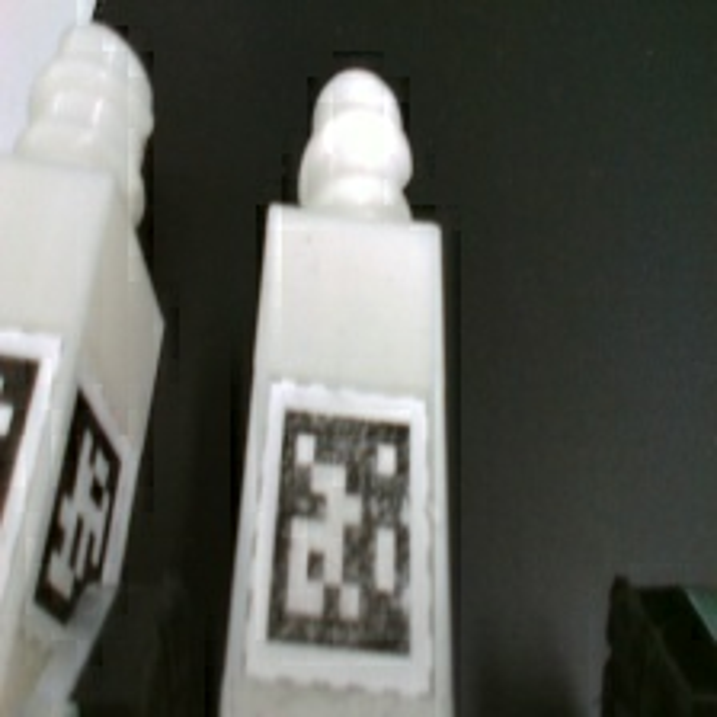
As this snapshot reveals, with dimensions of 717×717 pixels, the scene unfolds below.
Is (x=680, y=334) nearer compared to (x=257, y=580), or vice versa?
(x=257, y=580)

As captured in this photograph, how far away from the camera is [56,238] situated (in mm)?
83

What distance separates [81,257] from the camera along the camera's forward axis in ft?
0.270

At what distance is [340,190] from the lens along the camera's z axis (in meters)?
0.098

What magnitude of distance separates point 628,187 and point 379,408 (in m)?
0.093

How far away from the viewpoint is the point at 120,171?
0.322ft

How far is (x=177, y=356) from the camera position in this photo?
0.113 metres

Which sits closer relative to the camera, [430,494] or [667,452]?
[430,494]

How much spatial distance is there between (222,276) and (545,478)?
78 millimetres

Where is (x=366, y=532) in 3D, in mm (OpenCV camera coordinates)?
(0, 14, 72)

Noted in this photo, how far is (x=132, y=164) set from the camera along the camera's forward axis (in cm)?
10.2

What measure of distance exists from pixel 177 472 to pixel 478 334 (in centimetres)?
6.9

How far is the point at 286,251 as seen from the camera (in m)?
0.086

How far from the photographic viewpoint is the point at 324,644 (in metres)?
0.067

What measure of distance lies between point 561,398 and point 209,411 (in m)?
0.079

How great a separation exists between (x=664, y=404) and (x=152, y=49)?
139mm

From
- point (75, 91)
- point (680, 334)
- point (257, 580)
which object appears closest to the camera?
point (257, 580)

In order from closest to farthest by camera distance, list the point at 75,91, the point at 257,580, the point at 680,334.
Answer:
the point at 257,580
the point at 75,91
the point at 680,334

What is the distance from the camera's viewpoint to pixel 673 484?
11.1 centimetres

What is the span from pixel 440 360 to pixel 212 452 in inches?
2.05

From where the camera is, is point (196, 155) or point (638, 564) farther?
point (196, 155)

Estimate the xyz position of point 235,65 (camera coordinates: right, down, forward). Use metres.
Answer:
(-0.035, -0.044, 0.138)

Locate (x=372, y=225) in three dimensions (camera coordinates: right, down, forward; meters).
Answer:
(0.002, -0.013, 0.089)
